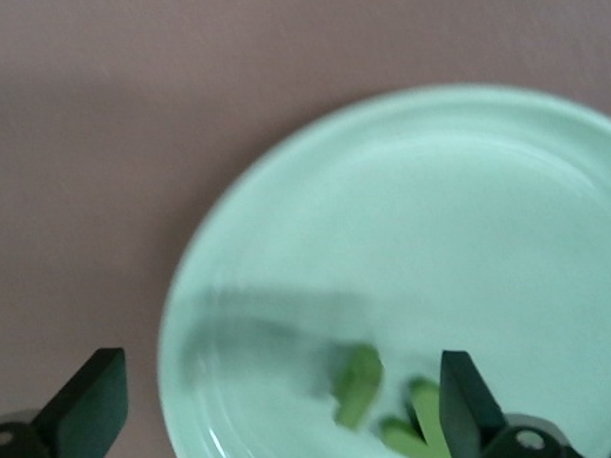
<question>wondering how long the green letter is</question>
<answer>Around 0.029 metres.</answer>
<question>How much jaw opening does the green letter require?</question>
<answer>Around 0.017 metres.</answer>
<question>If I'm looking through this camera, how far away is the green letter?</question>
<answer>Around 0.194 metres.</answer>
